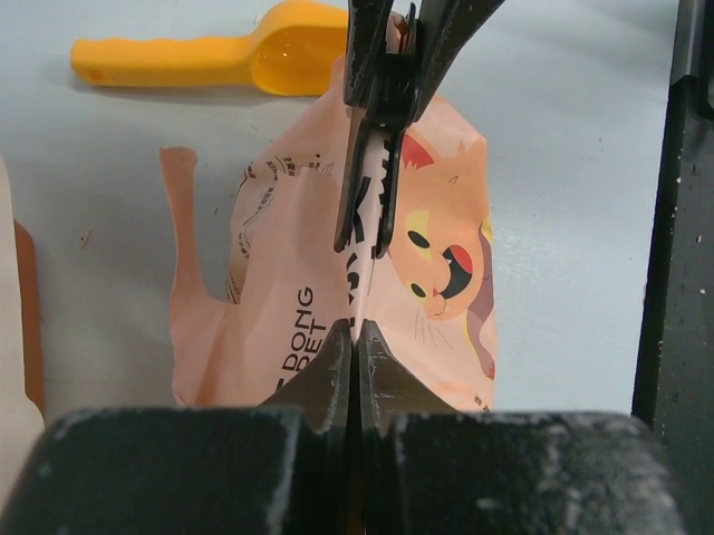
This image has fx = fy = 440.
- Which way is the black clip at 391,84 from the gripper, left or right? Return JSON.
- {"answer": "right"}
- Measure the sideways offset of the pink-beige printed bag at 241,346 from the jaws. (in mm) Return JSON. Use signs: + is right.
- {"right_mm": -47}
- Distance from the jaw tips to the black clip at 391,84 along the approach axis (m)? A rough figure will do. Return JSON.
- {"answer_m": 0.05}
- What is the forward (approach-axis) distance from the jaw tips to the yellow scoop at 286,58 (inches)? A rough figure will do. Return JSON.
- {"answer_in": 8}
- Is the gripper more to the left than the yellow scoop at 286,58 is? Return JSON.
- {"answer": false}
